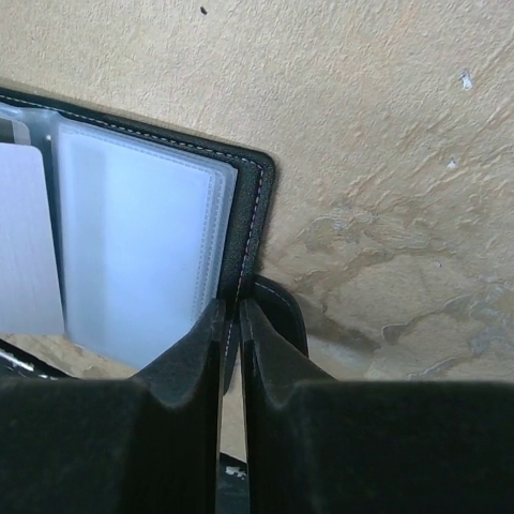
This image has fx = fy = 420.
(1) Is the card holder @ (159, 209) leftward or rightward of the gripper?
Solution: Left.
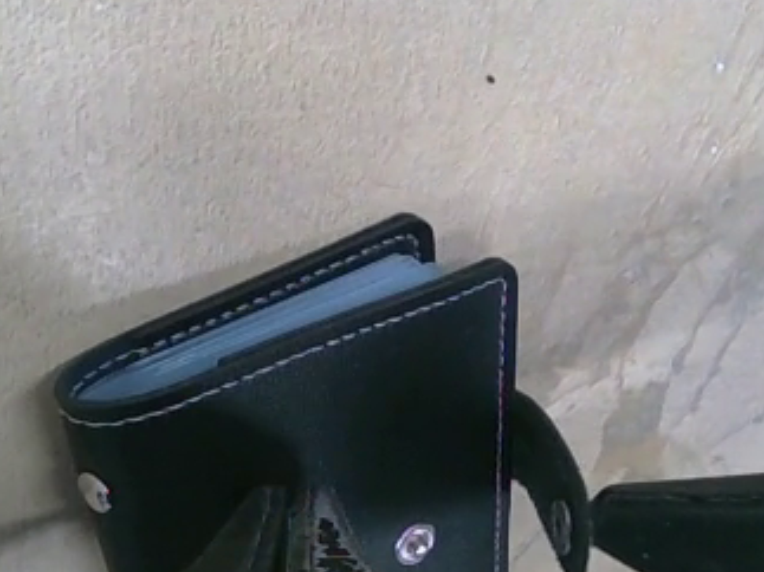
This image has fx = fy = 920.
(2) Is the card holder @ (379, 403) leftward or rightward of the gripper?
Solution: Right.
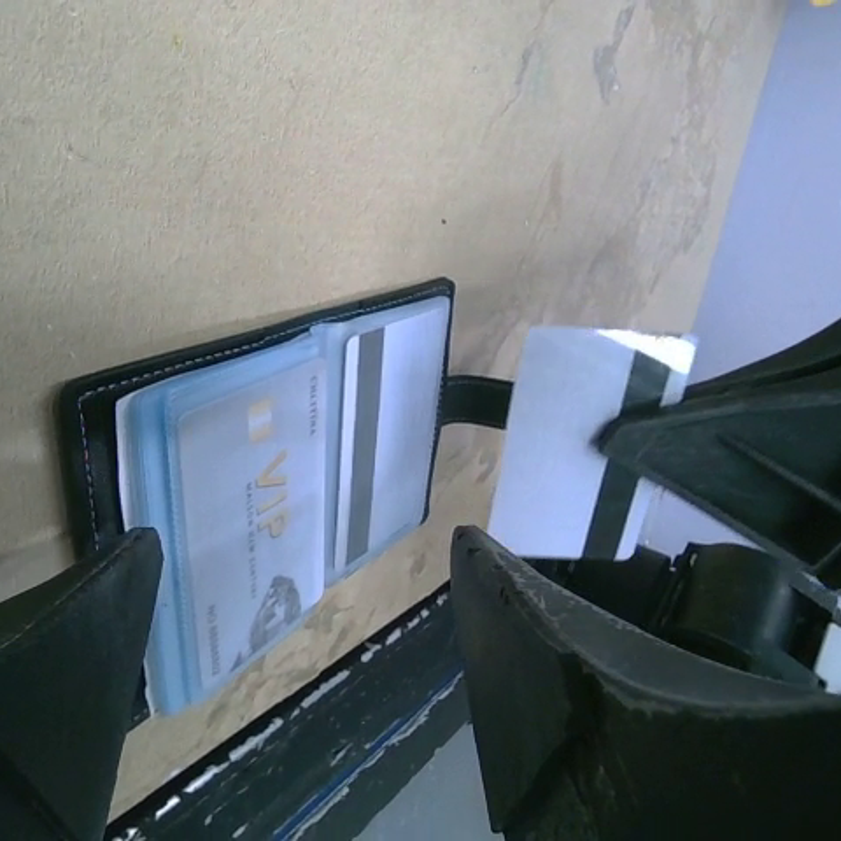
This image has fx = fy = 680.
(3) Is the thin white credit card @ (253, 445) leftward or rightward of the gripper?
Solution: Left.
